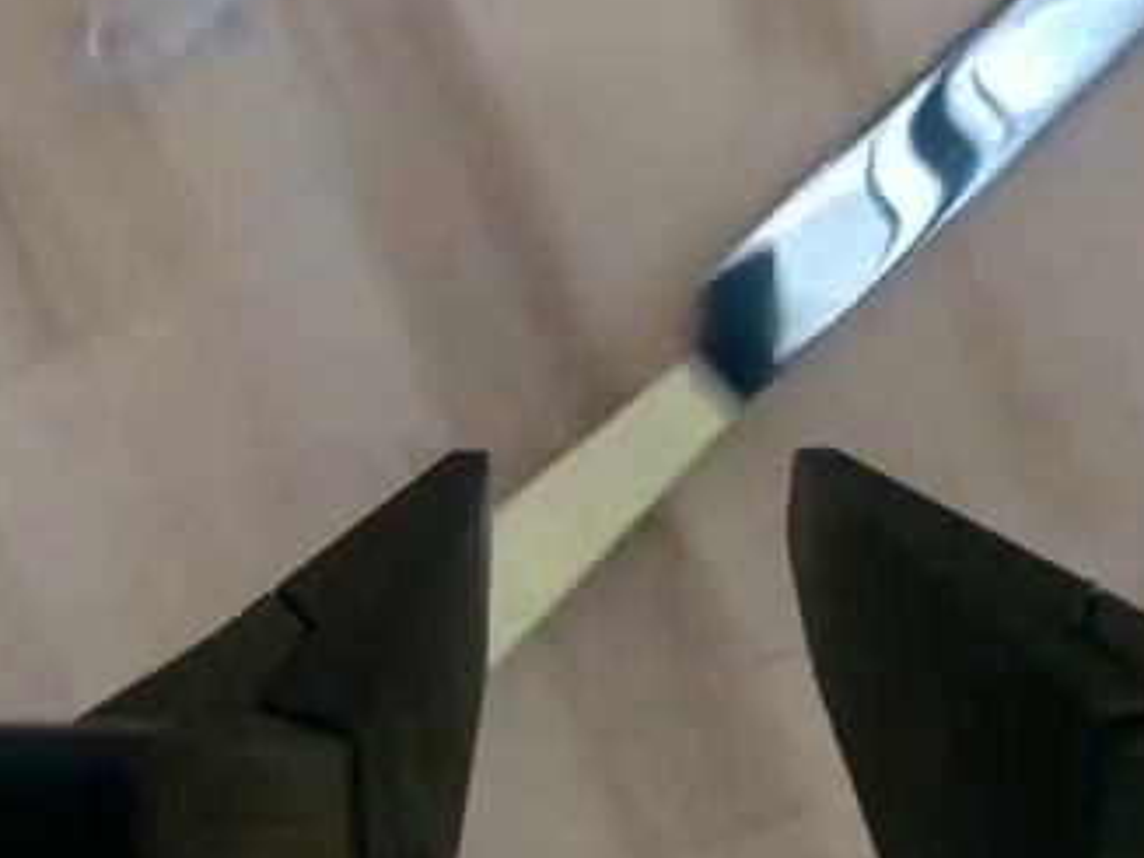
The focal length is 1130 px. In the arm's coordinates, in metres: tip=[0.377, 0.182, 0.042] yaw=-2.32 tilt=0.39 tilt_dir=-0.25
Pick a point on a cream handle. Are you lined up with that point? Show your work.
Cream handle: at (578, 506)
Where the gripper would land: (667, 438)
Error right in the image ~ -0.011 m
Error up in the image ~ -0.009 m
Image right, in the arm's axes = (cos(yaw), sin(yaw)) = (cos(-2.32), sin(-2.32)) = (-0.681, -0.732)
Image up, in the arm's axes = (-sin(yaw), cos(yaw)) = (0.732, -0.681)
Move = error right * image right + error up * image up = -0.011 * (-0.681, -0.732) + (-0.009) * (0.732, -0.681) = (0.001, 0.014) m
Goal = tip + move = (0.377, 0.182) + (0.001, 0.014) = (0.378, 0.196) m
Distance to move = sqrt(0.001**2 + 0.014**2) = 0.014 m
Lined up (within 0.02 m)? 0.014 < 0.02, so yes
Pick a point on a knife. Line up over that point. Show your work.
Knife: at (928, 152)
Where the gripper would land: (667, 438)
Error right in the image ~ 0.032 m
Error up in the image ~ 0.036 m
Image right, in the arm's axes = (cos(yaw), sin(yaw)) = (cos(-2.32), sin(-2.32)) = (-0.681, -0.732)
Image up, in the arm's axes = (-sin(yaw), cos(yaw)) = (0.732, -0.681)
Move = error right * image right + error up * image up = 0.032 * (-0.681, -0.732) + 0.036 * (0.732, -0.681) = (0.005, -0.048) m
Goal = tip + move = (0.377, 0.182) + (0.005, -0.048) = (0.382, 0.134) m
Distance to move = sqrt(0.005**2 + (-0.048)**2) = 0.048 m
Lined up before moving (within 0.02 m)? 0.048 >= 0.02, so no
